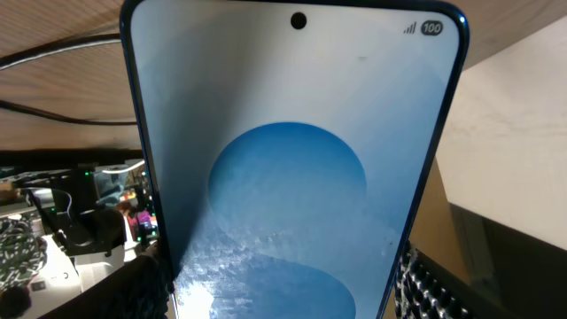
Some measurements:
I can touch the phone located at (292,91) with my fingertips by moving 0 inches to the right, 2 inches up and 0 inches back.
